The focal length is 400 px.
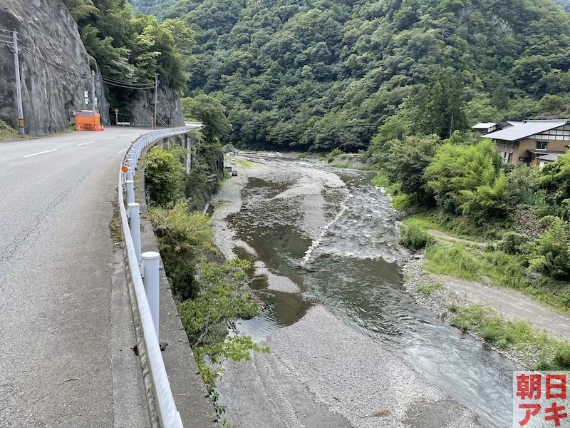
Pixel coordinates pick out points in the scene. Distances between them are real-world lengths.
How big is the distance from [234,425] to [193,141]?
90.3 ft

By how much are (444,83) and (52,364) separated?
46.6 m

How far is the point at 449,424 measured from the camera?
389 inches

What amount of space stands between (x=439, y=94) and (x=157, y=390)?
46.5m

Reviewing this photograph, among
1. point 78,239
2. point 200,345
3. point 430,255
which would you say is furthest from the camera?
point 430,255

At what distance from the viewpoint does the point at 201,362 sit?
7344 millimetres

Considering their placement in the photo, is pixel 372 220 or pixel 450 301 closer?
pixel 450 301

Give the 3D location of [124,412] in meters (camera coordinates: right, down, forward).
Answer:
(-1.13, 1.39, 2.79)

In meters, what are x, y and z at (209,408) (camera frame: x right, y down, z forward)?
(-0.56, 1.43, 2.92)

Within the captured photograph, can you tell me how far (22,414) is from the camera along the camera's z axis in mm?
2850

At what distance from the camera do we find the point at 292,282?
58.2ft

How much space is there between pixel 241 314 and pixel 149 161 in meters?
6.21

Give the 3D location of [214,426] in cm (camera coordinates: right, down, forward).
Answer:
(-49, 148, 276)

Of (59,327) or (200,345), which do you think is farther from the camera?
(200,345)

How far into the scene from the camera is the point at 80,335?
3805mm

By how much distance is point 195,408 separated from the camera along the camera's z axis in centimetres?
292

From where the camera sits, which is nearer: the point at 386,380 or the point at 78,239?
the point at 78,239

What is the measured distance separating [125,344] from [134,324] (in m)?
0.32

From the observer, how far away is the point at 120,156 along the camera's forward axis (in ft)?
53.0

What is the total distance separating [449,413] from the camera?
10.2 meters

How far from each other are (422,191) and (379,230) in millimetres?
6195

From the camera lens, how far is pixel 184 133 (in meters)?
29.7

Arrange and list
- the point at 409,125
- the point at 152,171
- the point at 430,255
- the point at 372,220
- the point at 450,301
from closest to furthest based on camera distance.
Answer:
the point at 152,171
the point at 450,301
the point at 430,255
the point at 372,220
the point at 409,125
